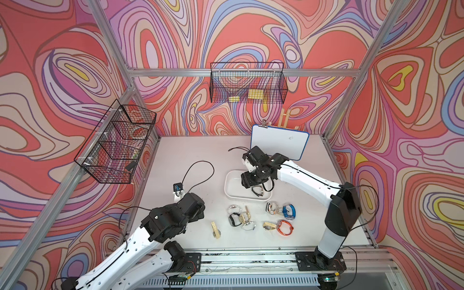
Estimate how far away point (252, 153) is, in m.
0.657
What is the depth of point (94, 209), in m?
0.717
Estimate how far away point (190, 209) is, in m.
0.525
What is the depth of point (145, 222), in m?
0.472
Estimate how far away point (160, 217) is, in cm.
47.9
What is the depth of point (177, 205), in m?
0.543
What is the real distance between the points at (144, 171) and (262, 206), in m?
0.747
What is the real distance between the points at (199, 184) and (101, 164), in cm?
44.6
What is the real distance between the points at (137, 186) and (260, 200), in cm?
71.3
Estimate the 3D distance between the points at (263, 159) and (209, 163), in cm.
20.1
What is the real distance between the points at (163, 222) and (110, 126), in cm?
53.8
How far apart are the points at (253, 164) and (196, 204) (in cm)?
26.0
